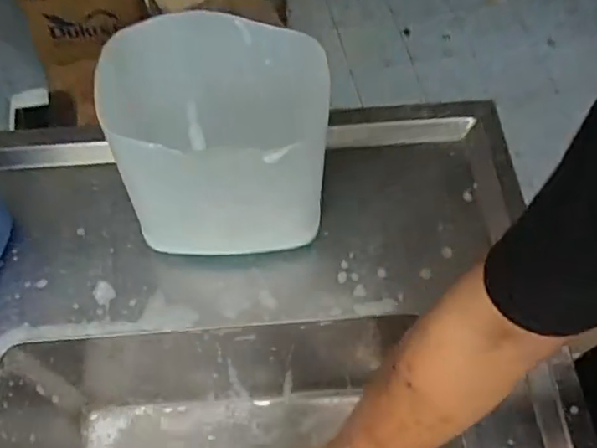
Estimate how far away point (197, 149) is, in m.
0.509
